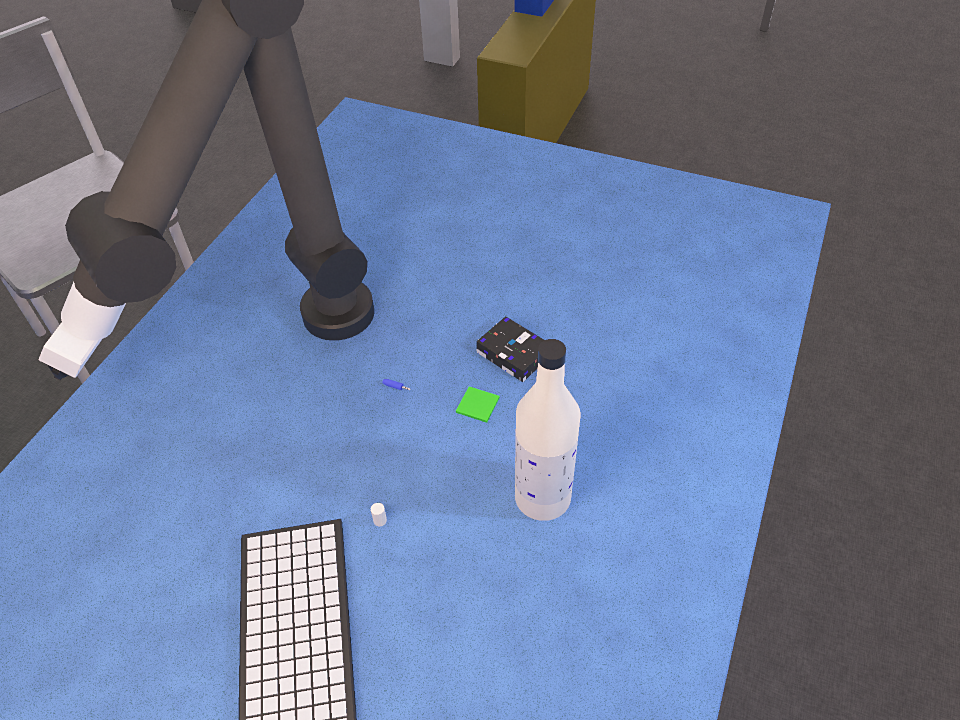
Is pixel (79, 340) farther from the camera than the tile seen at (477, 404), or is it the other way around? tile seen at (477, 404)
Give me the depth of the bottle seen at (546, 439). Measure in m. 0.96
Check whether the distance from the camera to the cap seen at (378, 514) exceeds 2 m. no
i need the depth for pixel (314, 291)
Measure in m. 1.28
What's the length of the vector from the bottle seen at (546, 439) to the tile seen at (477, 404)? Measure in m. 0.28
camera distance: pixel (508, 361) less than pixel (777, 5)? yes
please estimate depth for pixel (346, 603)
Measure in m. 1.02
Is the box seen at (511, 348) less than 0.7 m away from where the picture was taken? no
